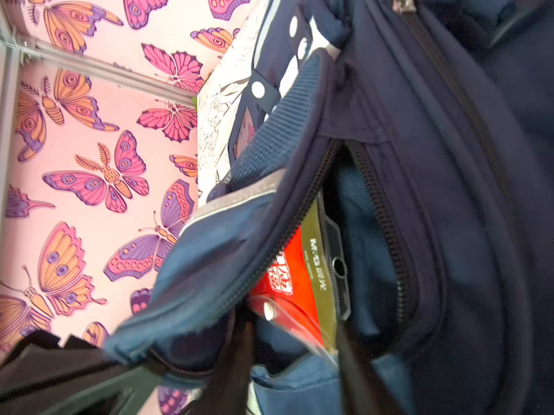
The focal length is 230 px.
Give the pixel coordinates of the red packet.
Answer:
[291, 279]

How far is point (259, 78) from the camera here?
0.741 feet

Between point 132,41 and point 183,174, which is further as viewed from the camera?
point 183,174

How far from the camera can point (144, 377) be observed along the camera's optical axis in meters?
0.13

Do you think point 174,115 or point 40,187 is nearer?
point 40,187

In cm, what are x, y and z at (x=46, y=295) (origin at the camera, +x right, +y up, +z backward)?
(-49.0, -17.5, -53.9)

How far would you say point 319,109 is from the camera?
8.2 cm

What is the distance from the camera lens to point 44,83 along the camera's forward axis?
58.4 centimetres

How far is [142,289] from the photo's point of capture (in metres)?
0.64

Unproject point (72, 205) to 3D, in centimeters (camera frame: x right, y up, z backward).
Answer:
(-47.7, 0.4, -58.4)

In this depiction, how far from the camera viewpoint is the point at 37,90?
1.892ft

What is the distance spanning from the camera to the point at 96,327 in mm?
577

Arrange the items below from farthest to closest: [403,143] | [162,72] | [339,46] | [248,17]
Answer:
[162,72] → [248,17] → [339,46] → [403,143]

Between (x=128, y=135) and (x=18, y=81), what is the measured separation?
8.44 inches

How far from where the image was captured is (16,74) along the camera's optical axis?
0.54 m

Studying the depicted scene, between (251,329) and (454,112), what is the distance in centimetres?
10.5

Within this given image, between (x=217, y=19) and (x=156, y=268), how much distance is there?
597 millimetres

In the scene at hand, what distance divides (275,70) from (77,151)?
623 mm
